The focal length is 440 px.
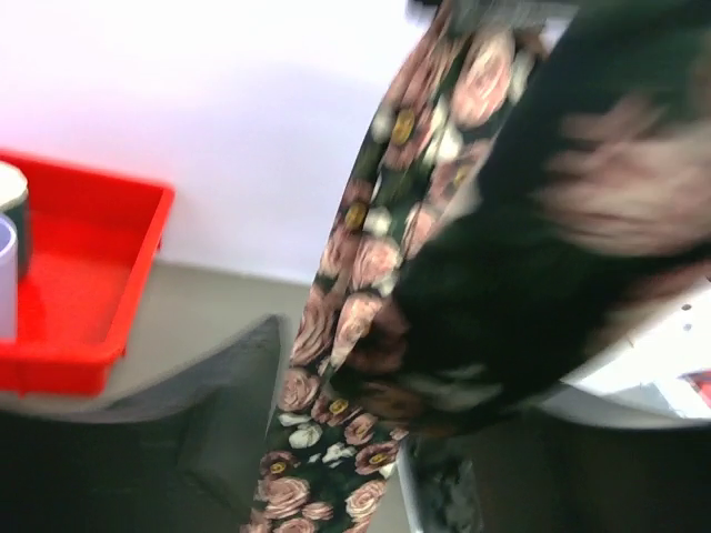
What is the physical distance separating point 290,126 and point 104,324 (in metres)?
0.31

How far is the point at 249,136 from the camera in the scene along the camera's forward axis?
0.54 meters

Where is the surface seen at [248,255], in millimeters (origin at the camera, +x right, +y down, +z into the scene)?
(-169, -17, 649)

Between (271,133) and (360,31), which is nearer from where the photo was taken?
(360,31)

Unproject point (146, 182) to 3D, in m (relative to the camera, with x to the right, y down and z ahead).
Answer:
(-0.277, -0.109, 0.554)

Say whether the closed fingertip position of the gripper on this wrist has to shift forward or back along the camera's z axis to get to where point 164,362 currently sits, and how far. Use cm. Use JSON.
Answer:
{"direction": "forward", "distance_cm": 30.4}

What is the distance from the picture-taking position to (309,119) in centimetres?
54.1

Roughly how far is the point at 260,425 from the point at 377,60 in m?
0.49

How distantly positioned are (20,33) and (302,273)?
429 mm

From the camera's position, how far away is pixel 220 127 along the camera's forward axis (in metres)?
0.53

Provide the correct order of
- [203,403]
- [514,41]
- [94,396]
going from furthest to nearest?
[94,396] → [514,41] → [203,403]

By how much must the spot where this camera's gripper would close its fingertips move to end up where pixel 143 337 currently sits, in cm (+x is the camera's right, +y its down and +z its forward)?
(-23.8, 5.7, 32.0)

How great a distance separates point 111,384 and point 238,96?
0.34m

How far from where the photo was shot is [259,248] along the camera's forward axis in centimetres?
64.3

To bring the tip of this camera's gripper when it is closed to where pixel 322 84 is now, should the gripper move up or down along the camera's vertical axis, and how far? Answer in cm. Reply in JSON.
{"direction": "up", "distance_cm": 23.7}

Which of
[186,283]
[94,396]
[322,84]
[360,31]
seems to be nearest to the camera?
[94,396]

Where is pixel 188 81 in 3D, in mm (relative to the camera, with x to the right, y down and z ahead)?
(-200, -214, 497)

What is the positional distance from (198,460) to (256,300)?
1.685ft

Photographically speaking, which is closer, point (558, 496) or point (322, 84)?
point (558, 496)

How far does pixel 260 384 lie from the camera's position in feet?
0.35

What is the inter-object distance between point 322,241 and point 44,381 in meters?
0.38

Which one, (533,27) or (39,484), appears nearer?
(39,484)

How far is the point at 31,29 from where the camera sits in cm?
44.6

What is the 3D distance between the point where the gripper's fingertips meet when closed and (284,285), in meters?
0.48

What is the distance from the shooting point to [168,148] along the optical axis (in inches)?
21.31

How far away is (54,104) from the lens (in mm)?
493

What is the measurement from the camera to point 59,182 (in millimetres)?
535
